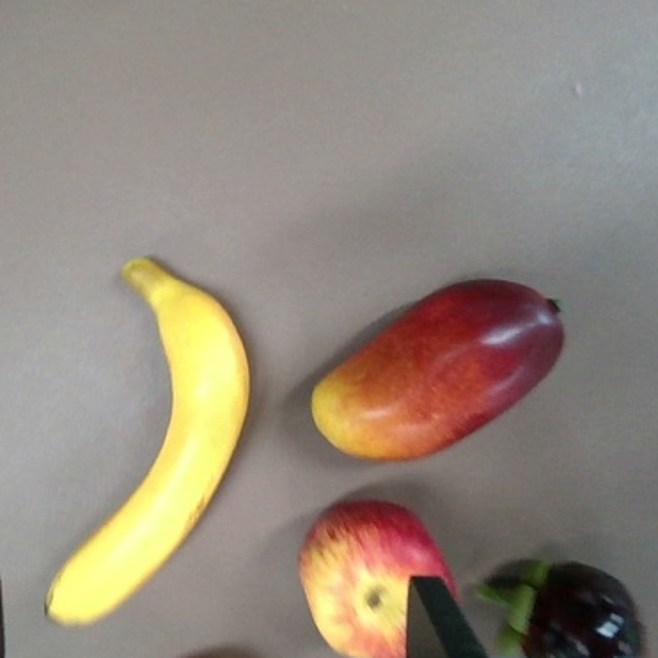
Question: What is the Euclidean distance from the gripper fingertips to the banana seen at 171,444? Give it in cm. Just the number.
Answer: 17.6

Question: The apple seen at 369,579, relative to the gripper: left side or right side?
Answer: right

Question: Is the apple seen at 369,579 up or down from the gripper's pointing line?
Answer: down

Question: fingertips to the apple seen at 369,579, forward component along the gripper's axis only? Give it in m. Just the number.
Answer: 0.135

